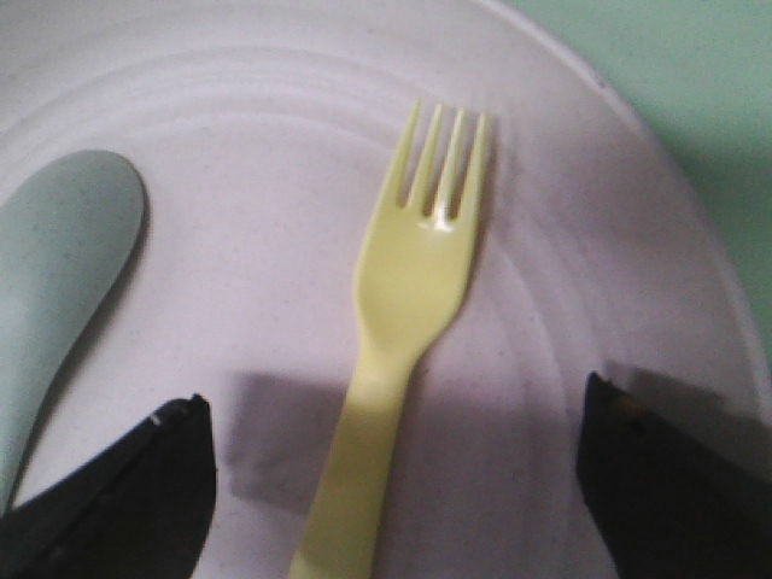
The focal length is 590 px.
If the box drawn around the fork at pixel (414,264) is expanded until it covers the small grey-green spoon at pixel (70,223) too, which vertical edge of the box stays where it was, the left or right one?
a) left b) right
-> b) right
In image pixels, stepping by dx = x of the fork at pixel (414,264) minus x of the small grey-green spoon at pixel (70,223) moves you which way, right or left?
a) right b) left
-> a) right
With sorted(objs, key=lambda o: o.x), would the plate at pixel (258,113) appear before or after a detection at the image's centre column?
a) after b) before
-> b) before
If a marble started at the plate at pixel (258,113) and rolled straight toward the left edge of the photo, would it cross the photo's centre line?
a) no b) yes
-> a) no
